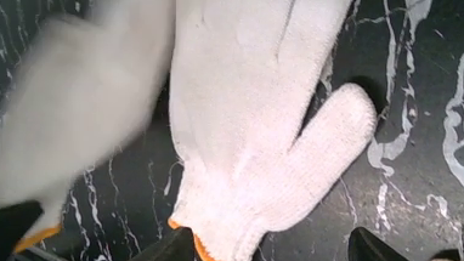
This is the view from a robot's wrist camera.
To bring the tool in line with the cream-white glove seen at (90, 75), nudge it left.
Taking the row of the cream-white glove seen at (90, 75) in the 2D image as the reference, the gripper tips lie below it.
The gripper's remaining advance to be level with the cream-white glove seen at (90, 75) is 14.4 cm.
